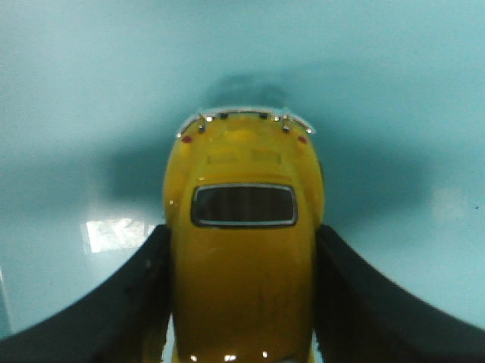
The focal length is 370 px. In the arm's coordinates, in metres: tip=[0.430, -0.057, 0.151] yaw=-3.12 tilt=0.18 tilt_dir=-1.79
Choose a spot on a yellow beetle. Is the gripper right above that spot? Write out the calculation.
Yellow beetle: at (242, 250)
Spot straight below the gripper: (241, 272)
Error right in the picture ~ -0.002 m
Error up in the picture ~ 0.017 m
Picture right, in the arm's axes = (cos(yaw), sin(yaw)) = (cos(-3.12), sin(-3.12)) = (-1.000, -0.022)
Picture up, in the arm's axes = (-sin(yaw), cos(yaw)) = (0.022, -1.000)
Move = error right * picture right + error up * picture up = -0.002 * (-1.000, -0.022) + 0.017 * (0.022, -1.000) = (0.002, -0.017) m
Target = tip + move = (0.430, -0.057) + (0.002, -0.017) = (0.432, -0.074) m
Distance to move = sqrt(0.002**2 + (-0.017)**2) = 0.017 m
Lined up (within 0.02 m)? 0.017 < 0.02, so yes
